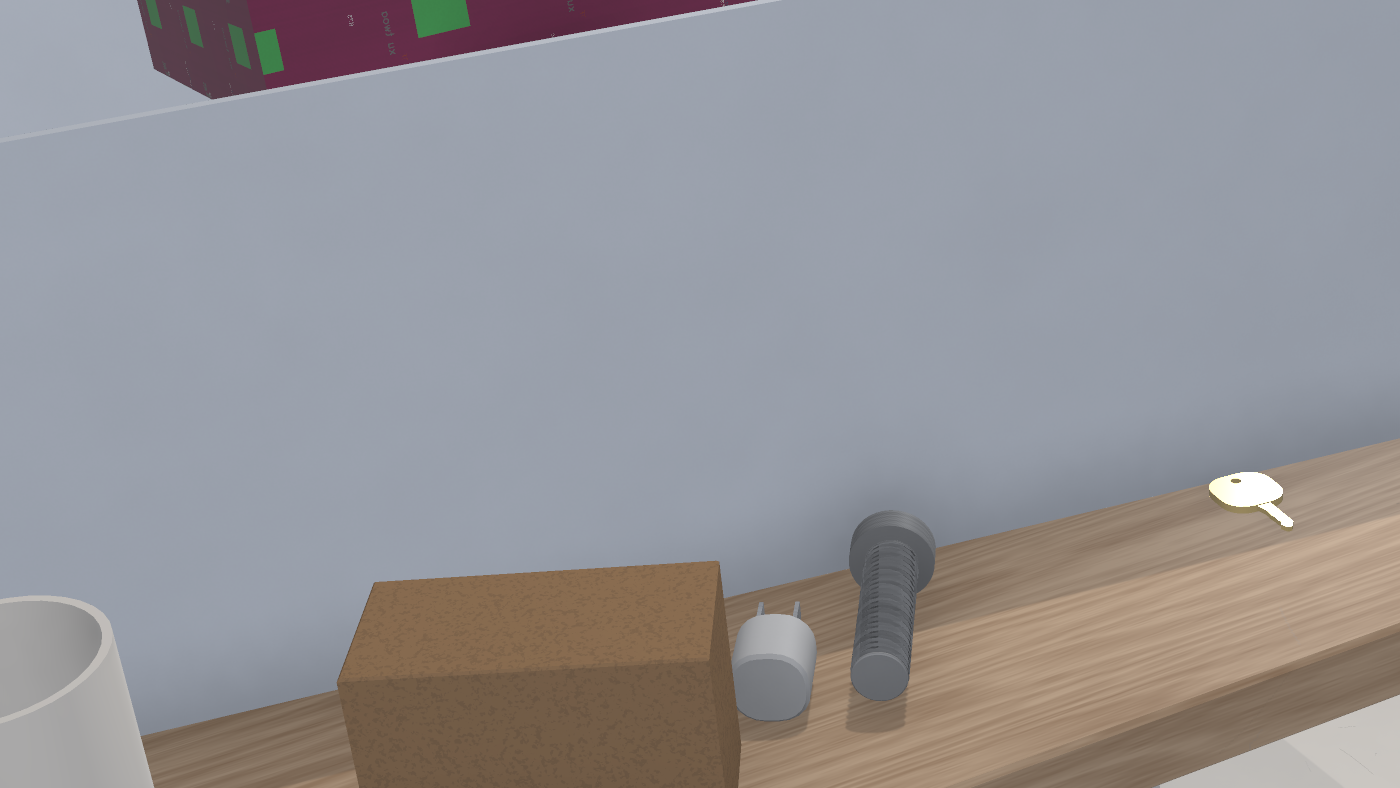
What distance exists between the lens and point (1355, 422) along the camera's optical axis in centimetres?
85.1

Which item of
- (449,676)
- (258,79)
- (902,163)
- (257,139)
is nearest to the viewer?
(449,676)

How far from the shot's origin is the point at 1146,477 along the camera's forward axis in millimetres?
835

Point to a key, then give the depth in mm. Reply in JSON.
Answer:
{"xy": [1250, 496], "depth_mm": 825}

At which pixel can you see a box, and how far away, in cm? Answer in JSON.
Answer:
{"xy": [545, 681], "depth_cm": 64.5}

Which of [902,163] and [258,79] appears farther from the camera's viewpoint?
[258,79]

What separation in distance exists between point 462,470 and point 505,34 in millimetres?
181

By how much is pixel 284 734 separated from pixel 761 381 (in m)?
0.208

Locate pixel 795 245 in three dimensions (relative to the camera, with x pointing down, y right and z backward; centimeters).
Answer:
(-5.2, 3.3, -75.6)

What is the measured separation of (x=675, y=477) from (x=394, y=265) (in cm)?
13.2

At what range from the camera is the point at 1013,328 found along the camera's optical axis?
2.600ft

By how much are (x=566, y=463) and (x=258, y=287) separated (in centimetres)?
12.7

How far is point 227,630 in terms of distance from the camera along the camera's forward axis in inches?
29.82

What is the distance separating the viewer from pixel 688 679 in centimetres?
64.1

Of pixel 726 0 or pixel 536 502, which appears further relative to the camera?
pixel 726 0

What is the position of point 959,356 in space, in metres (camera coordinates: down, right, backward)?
(-0.014, 0.094, -0.791)

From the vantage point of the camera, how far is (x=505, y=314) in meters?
0.738

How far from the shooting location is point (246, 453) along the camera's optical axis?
0.733 meters

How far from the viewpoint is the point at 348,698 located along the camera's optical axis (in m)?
0.652
